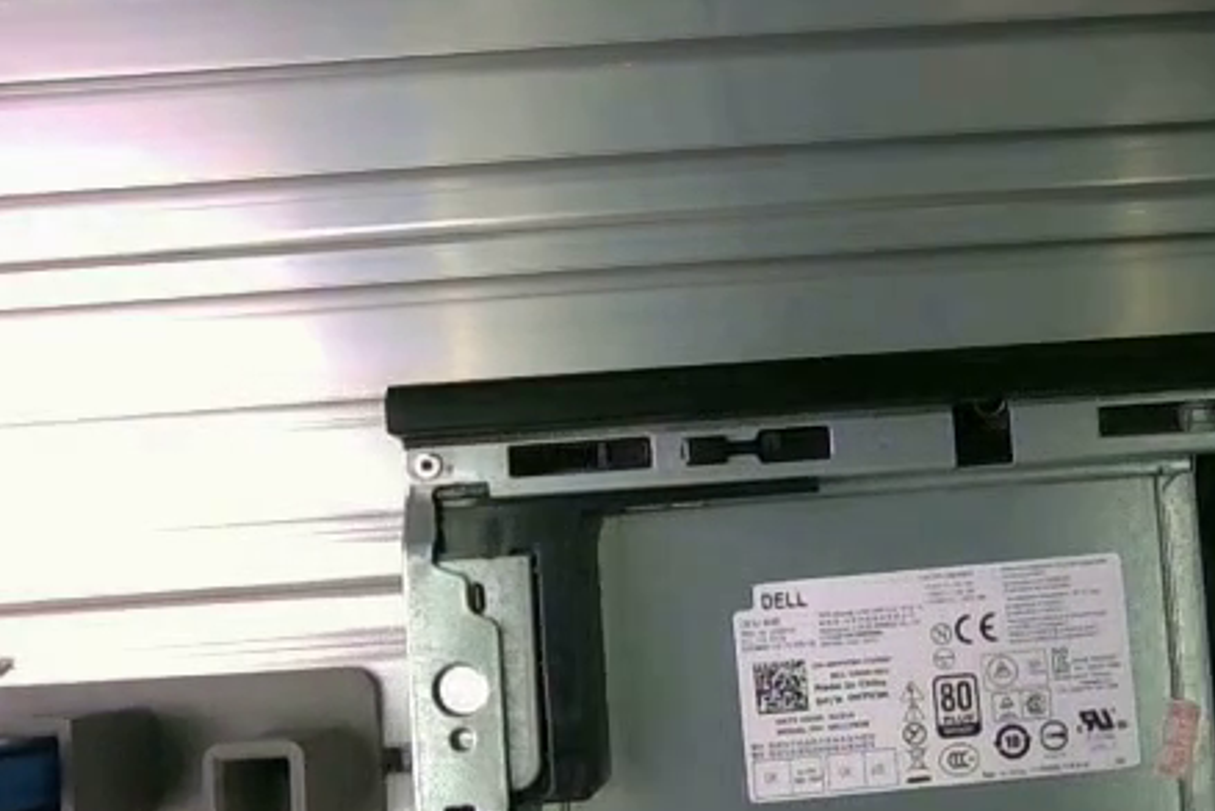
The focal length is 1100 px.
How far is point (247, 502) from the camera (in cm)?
37.2
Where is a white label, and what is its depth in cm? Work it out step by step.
Pixel: (958, 673)
Edges: (739, 695), (1128, 659)
Size in the image = √((1128 − 739)² + (695 − 659)²) = 391 px
Physical size ≈ 7.7 cm
Depth = focal length × physical size ÷ size in the image = 1100 × 7.7 ÷ 391 = 21.7 cm
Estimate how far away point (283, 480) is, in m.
0.373
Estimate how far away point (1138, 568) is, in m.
0.216
